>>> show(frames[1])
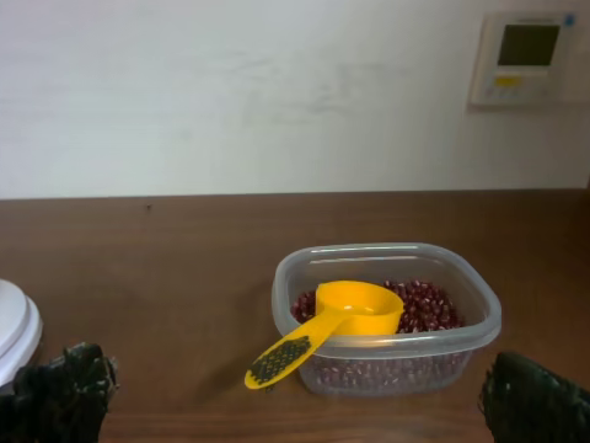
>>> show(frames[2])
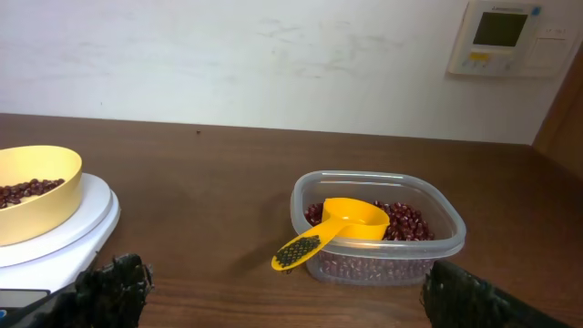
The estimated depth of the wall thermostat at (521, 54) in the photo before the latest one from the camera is 21.9 in.
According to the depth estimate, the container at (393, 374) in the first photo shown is 10.9 in from the camera.
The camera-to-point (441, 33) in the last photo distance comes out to 21.1 in.
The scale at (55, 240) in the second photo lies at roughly 10.7 in from the camera.
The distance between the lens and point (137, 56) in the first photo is 20.8 in.
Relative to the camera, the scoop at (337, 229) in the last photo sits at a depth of 9.9 in.
